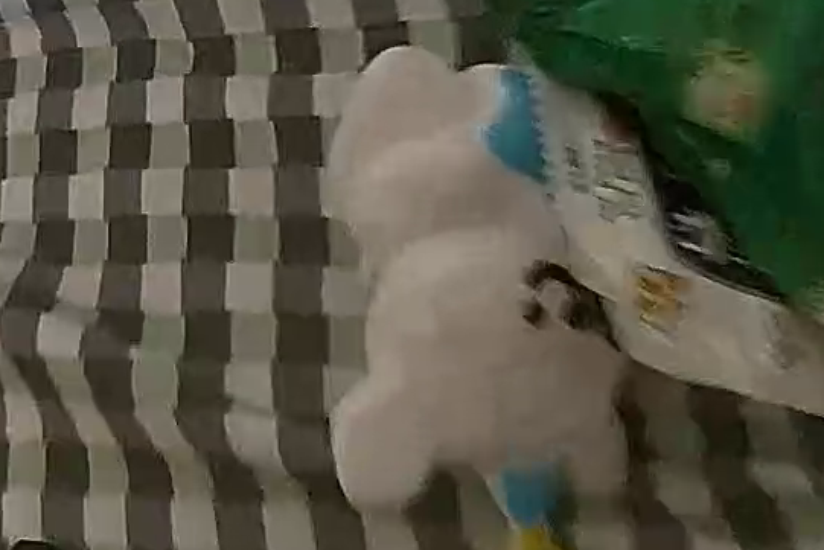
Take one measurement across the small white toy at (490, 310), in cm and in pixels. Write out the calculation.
True size ≈ 3.2 cm
Endpoints: (367, 313), (600, 309)
Size in pixels = √((600 - 367)² + (313 - 309)²) = 233 px
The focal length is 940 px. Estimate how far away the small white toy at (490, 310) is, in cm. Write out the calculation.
Distance from the camera = focal length · true size / size in pixels = 940 · 3.2 / 233 = 12.9 cm
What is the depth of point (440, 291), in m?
0.128
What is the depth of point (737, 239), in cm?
14.0
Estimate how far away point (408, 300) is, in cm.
12.9
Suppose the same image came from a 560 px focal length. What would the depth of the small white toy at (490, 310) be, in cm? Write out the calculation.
Distance from the camera = focal length · true size / size in pixels = 560 · 3.2 / 233 = 7.7 cm
